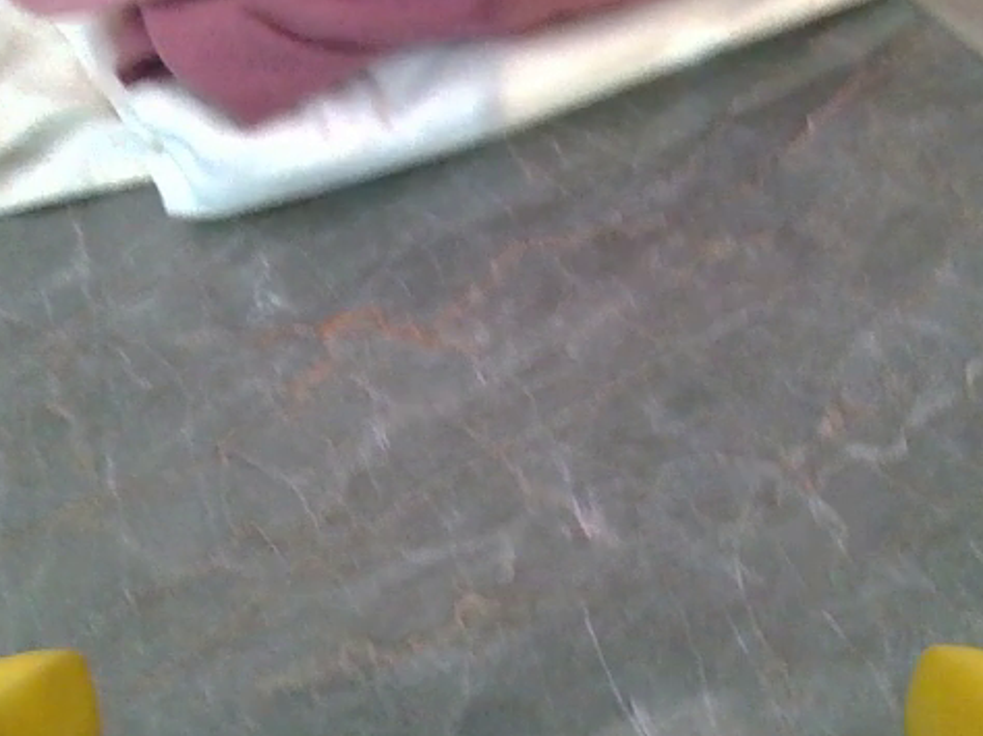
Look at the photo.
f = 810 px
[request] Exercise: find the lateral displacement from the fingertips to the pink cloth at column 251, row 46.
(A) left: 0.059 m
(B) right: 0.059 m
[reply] A
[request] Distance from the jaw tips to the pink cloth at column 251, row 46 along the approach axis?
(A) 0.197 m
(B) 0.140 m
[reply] B
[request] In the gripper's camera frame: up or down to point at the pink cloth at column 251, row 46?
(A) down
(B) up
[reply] B
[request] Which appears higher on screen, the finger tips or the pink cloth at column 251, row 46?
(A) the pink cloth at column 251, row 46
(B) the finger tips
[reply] A
